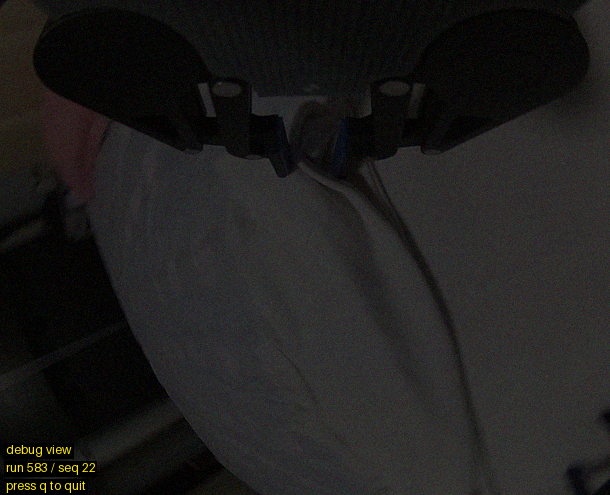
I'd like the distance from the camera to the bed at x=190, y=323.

about 47.8 cm

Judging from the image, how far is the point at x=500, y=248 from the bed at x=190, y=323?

about 49.7 cm

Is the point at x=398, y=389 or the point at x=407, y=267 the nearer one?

the point at x=407, y=267

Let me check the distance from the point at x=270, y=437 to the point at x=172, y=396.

about 92.5 cm

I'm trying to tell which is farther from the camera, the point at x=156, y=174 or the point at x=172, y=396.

the point at x=172, y=396

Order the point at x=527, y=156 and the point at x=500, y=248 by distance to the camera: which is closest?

the point at x=527, y=156

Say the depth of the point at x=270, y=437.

about 44.1 cm

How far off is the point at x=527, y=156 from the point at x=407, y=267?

about 9.6 cm

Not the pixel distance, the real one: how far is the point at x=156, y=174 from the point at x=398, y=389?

about 41.6 cm

